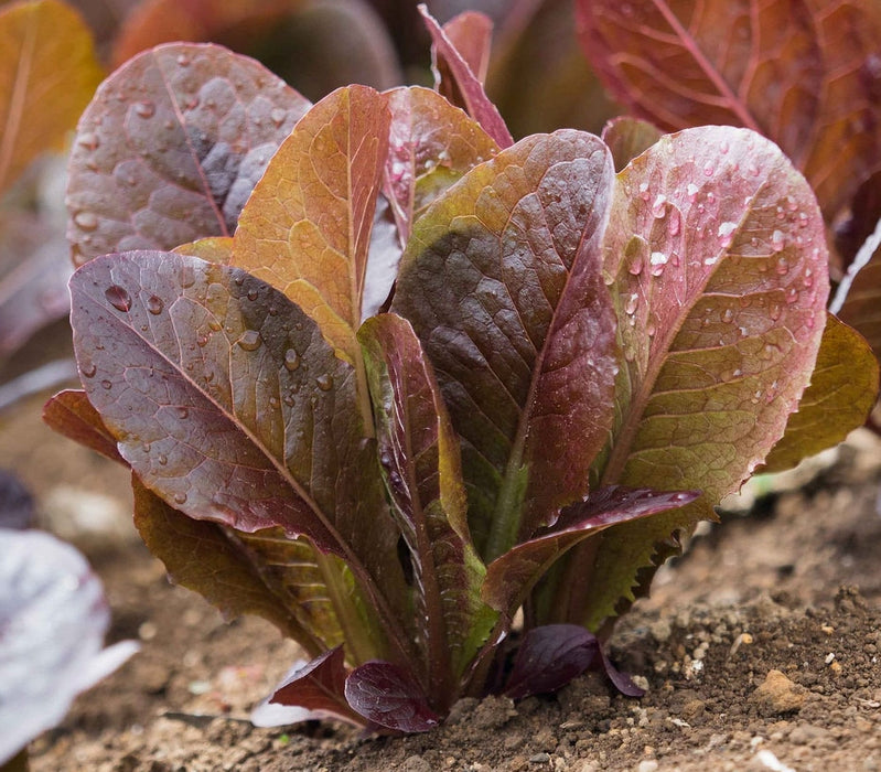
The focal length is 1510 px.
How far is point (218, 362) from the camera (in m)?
0.35
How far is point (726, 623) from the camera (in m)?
0.41
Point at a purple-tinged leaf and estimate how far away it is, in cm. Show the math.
Position in the image: (702, 334)
Endpoints: (597, 625), (751, 131)
Apparent span = √((751 − 597)² + (625 − 131)²) = 517 px
Real span ≈ 12.3 cm
Distance from the camera = focal length × real span / apparent span = 1510 × 12.3 / 517 = 35.9 cm
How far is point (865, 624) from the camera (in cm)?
39.8
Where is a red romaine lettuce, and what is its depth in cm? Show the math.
Position in the image: (432, 366)
Endpoints: (79, 361), (868, 377)
Apparent span = √((868 − 79)² + (377 − 361)²) = 789 px
Real span ≈ 19.1 cm
Distance from the camera = focal length × real span / apparent span = 1510 × 19.1 / 789 = 36.6 cm
